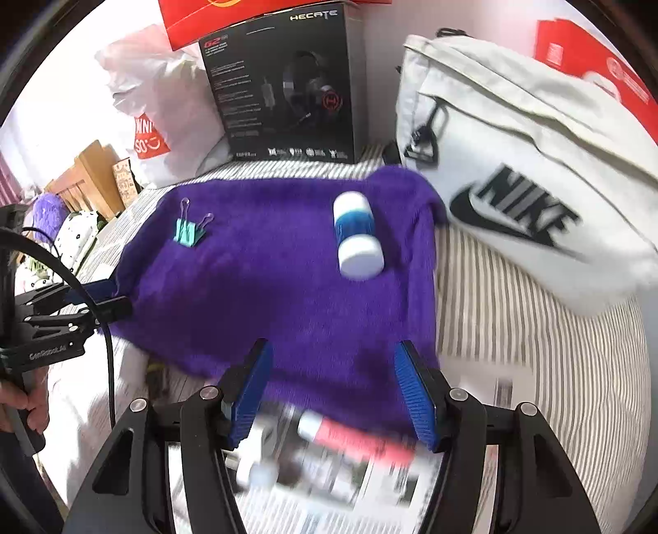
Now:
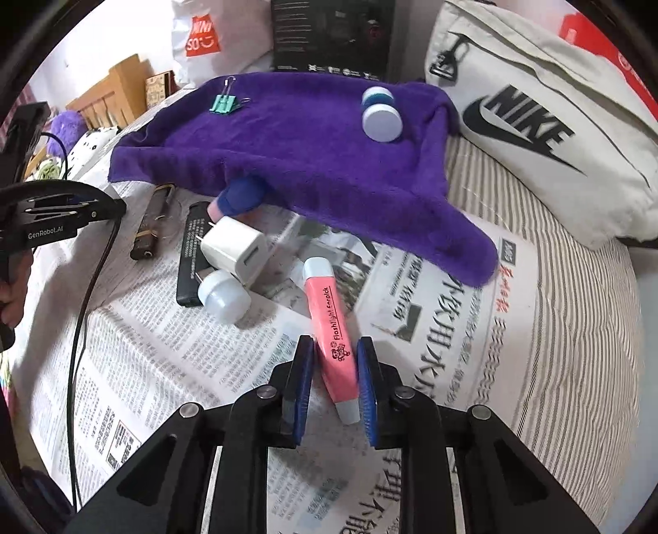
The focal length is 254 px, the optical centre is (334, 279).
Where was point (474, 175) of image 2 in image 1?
[469, 288]
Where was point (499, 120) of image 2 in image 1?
[493, 212]
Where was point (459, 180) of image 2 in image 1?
[454, 304]
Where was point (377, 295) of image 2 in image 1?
[378, 480]
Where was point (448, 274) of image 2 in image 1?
hidden
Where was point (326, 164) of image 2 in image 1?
[310, 333]
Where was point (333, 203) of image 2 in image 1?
[325, 413]
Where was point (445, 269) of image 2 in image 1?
hidden
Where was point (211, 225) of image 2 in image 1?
hidden
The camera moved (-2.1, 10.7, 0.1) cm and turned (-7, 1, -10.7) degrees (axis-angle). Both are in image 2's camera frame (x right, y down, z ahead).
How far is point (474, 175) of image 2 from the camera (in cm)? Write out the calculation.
Match in image 1: (469, 288)
Lens distortion: too large to triangulate
Depth ≈ 20.4 cm
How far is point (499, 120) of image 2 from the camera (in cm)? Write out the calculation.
Match in image 1: (493, 212)
Lens distortion: too large to triangulate
Depth ≈ 17.9 cm
